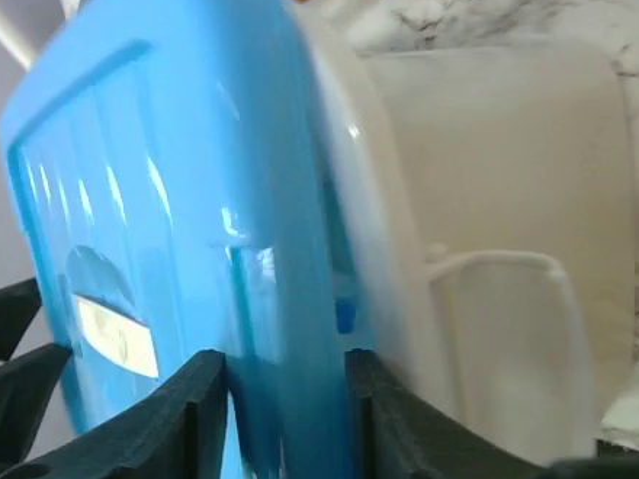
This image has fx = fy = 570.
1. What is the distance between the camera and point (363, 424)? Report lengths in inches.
4.2
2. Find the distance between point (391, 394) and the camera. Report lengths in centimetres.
10.4
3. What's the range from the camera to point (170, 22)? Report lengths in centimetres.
12.5
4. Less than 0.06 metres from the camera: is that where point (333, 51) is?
nope
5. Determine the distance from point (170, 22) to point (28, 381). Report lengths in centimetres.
29.1
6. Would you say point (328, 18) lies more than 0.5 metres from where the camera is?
nope
